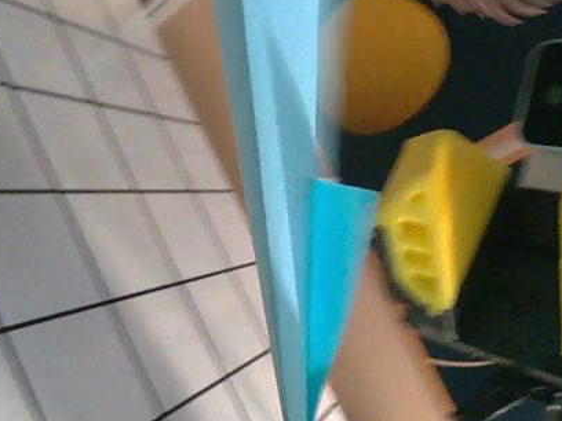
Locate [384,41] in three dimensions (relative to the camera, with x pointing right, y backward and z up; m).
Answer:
(0.134, -0.720, 0.215)

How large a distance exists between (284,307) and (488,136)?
0.66 metres

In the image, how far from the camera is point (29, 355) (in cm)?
34.6

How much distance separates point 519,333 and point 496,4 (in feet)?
1.94

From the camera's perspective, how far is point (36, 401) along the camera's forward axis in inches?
13.11

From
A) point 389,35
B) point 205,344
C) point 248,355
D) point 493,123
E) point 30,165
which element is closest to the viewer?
point 30,165

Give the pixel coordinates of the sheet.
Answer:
[285,202]

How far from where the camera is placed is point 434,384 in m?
0.69

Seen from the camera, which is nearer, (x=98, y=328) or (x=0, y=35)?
(x=98, y=328)

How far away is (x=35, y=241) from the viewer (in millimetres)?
400

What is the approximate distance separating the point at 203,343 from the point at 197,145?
0.948ft

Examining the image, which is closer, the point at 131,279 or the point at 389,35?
the point at 131,279

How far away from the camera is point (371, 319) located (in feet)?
2.35

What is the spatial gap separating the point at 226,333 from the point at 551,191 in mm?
395

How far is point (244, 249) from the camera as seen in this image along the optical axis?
26.22 inches

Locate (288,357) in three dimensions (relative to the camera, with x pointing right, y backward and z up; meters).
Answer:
(0.001, -0.072, -0.020)

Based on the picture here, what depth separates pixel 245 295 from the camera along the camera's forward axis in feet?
2.02

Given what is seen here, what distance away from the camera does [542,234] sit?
202 mm
